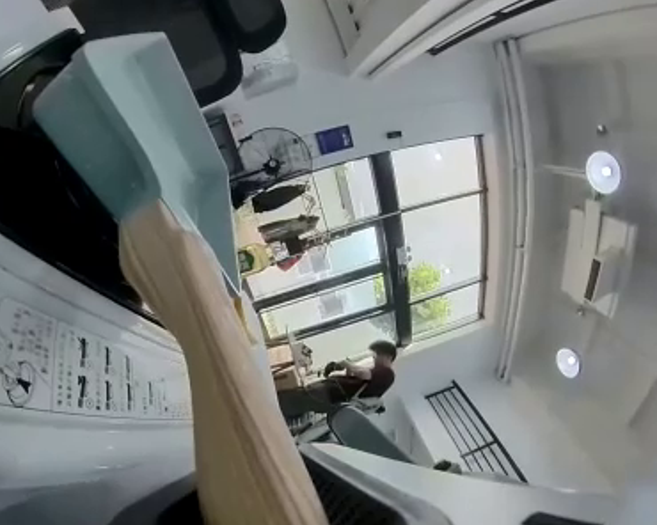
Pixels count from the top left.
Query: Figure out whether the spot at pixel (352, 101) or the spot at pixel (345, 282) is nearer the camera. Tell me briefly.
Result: The spot at pixel (352, 101).
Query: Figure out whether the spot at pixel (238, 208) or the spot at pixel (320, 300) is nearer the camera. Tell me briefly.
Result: The spot at pixel (238, 208).
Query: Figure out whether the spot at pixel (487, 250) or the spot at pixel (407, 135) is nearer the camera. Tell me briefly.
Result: The spot at pixel (407, 135).
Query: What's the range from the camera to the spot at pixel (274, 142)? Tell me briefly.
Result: 3.34 m or so.
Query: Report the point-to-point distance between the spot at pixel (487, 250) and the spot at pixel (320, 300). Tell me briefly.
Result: Close to 3.33 m.
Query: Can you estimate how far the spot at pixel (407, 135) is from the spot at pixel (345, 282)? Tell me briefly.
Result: Around 2.48 m, point to point.
